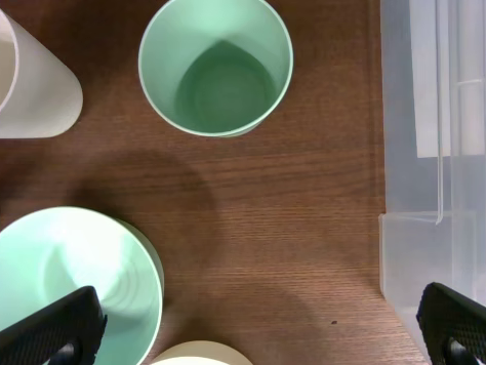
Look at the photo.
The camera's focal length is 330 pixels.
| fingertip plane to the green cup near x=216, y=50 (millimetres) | 176 |
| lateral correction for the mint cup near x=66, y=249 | left |
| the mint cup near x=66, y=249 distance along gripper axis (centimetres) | 13.2 |
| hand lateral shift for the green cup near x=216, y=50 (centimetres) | left by 3.2 |
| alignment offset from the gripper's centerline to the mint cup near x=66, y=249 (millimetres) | left by 149; down by 81 |
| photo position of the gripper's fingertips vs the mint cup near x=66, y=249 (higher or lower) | lower |
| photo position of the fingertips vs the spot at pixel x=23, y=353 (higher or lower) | higher |
